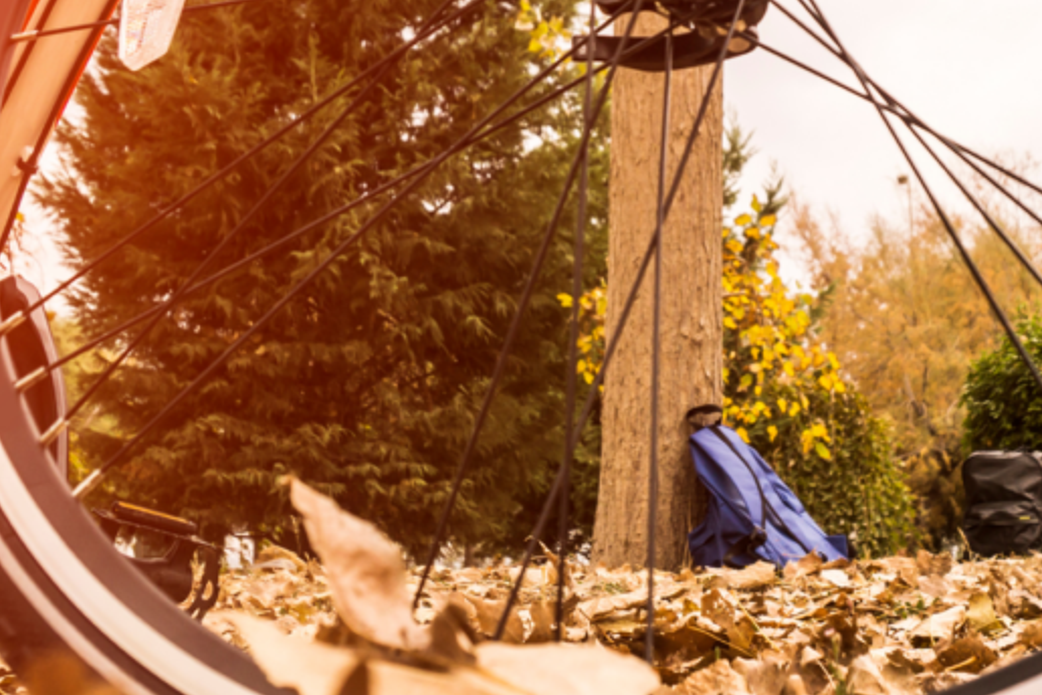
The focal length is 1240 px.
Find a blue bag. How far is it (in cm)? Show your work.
Pixel: (750, 510)
Edge pixels: (693, 435), (798, 558)
Size in pixels = sqrt((798 - 693)**2 + (558 - 435)**2) = 162 px
Real size ~ 36.2 cm
Distance from the camera = focal length * real size / size in pixels = 1240 * 36.2 / 162 = 277.1 cm
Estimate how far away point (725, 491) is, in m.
2.76
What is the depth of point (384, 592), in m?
0.51
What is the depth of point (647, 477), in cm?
267.0
